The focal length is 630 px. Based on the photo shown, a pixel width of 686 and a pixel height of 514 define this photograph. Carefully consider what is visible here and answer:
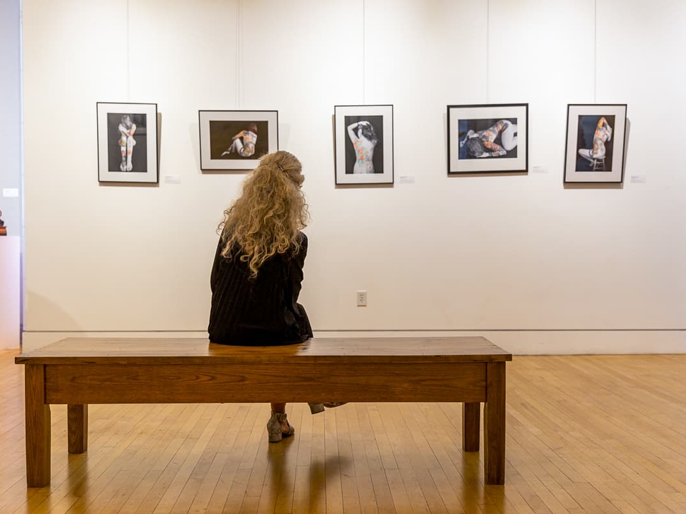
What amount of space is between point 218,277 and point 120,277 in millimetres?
3370

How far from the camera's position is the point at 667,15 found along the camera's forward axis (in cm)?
598

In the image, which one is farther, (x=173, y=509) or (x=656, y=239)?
(x=656, y=239)

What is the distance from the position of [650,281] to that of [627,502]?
4028mm

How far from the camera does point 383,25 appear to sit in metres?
5.98

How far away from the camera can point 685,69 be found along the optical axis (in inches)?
236

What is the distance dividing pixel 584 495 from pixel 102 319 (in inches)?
188

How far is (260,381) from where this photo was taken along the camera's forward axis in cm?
269

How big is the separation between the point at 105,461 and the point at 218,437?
624 mm

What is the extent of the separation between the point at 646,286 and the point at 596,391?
1.98m

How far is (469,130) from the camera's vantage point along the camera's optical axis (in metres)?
5.96

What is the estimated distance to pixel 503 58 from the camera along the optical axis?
6.00 metres

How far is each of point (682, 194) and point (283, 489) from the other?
5121 millimetres

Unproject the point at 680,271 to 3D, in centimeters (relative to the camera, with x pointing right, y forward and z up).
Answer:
(327, 602, -14)

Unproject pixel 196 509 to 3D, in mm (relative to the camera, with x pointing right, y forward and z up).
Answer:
(-581, 2492, -1000)

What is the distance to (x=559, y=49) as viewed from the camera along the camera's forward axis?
5995 millimetres

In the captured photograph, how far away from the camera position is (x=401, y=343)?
3.01m

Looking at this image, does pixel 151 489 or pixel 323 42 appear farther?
pixel 323 42

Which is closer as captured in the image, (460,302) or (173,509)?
(173,509)

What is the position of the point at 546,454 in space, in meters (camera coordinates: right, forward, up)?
(1.03, 3.16, -1.00)

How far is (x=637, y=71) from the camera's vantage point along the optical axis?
19.7 ft
